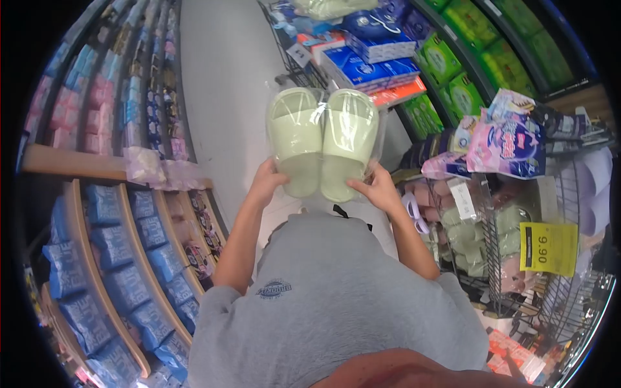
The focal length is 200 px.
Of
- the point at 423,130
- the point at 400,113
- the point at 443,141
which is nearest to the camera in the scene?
the point at 443,141

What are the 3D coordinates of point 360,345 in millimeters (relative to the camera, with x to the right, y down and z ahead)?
(42, 147, 165)

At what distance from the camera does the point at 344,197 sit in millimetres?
460

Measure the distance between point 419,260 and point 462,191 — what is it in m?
0.292

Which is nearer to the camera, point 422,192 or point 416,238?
point 416,238

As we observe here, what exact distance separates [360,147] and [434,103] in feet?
4.108

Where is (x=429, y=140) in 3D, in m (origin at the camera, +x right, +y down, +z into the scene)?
(0.592, -0.340, 0.928)

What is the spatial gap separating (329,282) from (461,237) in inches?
31.27

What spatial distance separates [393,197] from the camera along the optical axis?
0.393m

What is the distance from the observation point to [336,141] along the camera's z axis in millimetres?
337

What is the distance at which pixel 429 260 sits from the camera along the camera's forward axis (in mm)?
399

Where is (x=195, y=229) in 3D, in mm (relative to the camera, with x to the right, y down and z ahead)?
(-721, 151, 996)

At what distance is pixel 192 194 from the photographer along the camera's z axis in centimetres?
113.7

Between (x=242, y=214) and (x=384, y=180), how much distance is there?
30.1 cm

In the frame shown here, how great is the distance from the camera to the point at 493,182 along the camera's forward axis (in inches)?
23.80

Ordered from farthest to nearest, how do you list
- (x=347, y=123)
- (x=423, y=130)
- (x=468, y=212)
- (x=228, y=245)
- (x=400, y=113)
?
(x=400, y=113)
(x=423, y=130)
(x=468, y=212)
(x=228, y=245)
(x=347, y=123)

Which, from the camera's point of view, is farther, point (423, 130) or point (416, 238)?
point (423, 130)

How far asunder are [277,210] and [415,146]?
3.365 ft

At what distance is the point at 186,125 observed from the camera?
51.95 inches

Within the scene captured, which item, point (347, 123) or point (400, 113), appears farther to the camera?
point (400, 113)

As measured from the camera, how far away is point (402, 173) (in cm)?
106.1

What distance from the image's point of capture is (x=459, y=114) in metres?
0.913

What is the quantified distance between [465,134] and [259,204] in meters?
0.744
